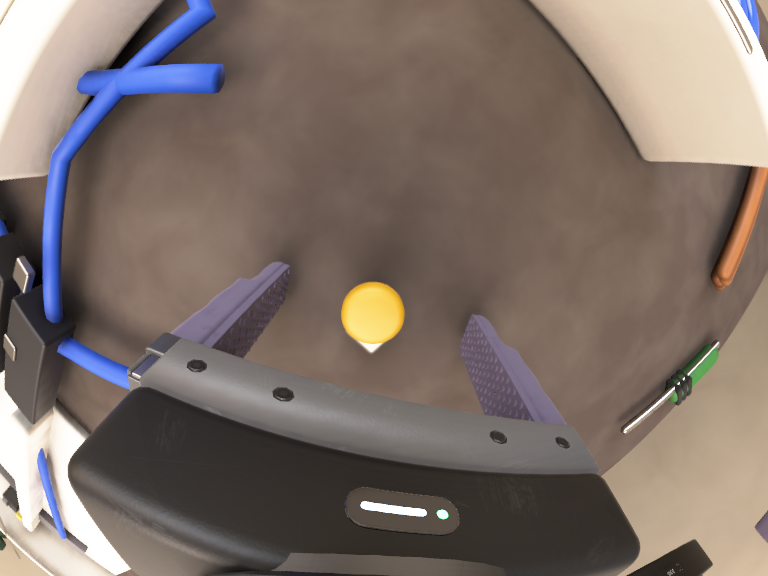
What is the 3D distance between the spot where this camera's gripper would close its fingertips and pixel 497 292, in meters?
0.076

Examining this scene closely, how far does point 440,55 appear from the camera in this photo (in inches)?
6.01

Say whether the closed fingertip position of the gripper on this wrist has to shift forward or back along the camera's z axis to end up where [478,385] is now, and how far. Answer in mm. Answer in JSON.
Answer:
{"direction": "back", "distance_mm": 35}

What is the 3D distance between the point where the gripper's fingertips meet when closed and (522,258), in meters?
0.095

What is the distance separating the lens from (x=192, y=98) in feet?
0.493

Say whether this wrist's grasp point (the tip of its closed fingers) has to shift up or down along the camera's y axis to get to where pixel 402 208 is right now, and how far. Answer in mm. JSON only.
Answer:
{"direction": "up", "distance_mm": 56}

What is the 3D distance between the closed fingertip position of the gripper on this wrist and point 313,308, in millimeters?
40

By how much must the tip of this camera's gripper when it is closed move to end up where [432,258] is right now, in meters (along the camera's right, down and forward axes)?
(0.032, -0.029, 0.003)

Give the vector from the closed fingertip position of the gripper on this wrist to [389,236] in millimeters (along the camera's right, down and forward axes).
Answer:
(7, -41, -2)

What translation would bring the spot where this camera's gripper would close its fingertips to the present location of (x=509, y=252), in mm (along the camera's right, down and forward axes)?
(80, -34, 4)

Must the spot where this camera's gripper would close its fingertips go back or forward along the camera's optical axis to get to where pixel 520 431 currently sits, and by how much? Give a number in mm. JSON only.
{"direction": "back", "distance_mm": 112}

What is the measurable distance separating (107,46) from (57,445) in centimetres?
40.7

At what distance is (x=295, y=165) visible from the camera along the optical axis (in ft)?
0.552

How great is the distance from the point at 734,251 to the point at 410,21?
323 mm

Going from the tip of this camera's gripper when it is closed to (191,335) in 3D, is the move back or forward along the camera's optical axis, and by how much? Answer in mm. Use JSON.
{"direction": "back", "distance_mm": 97}

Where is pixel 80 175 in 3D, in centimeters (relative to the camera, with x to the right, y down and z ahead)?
(-22.0, -8.1, 15.5)

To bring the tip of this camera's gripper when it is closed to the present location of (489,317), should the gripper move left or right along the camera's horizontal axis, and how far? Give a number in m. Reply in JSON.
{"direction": "right", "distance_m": 0.071}

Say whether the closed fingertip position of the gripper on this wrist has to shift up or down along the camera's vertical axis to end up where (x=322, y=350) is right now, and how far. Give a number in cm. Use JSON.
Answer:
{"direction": "down", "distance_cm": 2.7}

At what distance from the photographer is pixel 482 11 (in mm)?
143

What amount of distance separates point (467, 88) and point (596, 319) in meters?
0.183
